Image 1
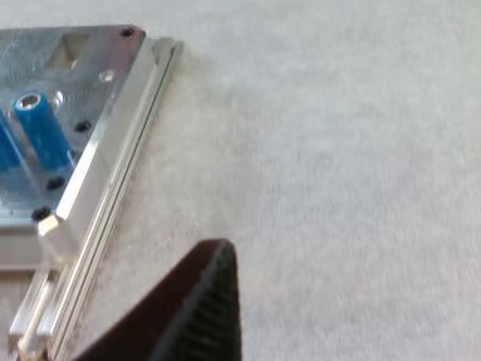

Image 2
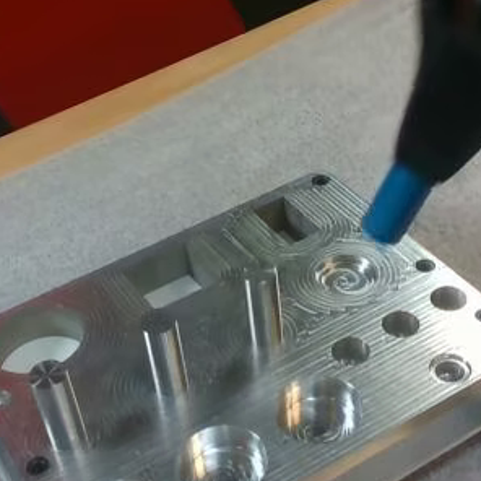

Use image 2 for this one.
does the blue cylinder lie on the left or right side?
right

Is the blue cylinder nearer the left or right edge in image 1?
left

